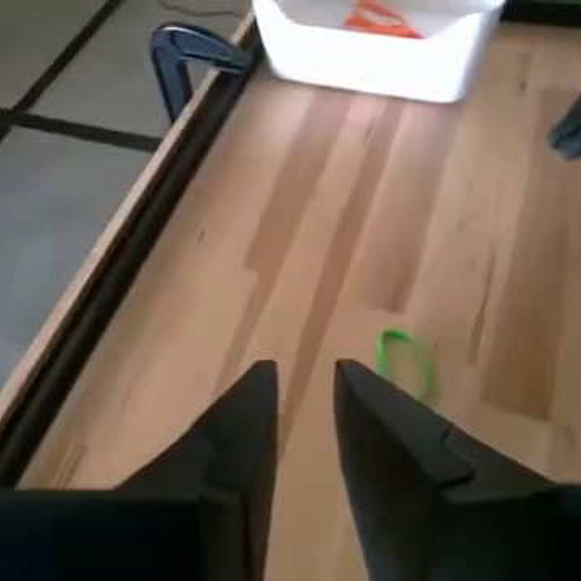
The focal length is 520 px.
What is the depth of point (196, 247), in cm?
37.8
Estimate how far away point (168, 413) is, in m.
0.313
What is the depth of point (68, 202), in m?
1.622
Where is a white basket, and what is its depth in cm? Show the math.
Location: (330, 55)
Endpoints: (267, 51), (481, 51)
Size in pixels = 481 - 267 = 214 px
Physical size ≈ 17.1 cm
Distance from the camera = focal length · physical size / size in pixels = 520 · 17.1 / 214 = 41.6 cm
